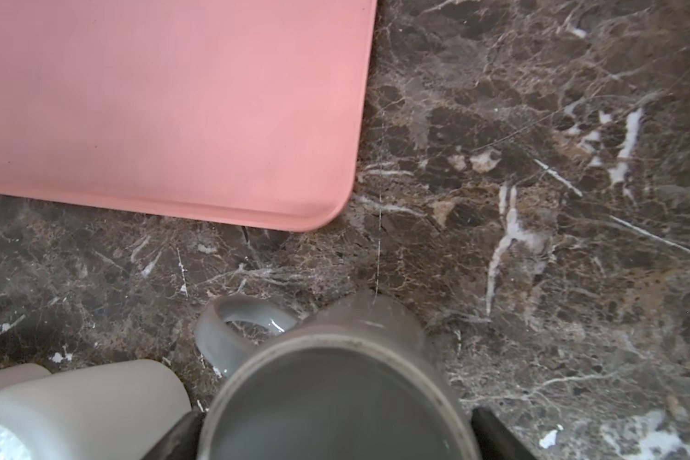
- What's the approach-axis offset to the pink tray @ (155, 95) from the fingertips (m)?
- 0.202 metres
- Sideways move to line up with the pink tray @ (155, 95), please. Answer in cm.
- 13.7 centimetres to the left
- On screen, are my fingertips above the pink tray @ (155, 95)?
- no
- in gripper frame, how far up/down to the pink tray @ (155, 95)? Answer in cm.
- 8.0 centimetres up
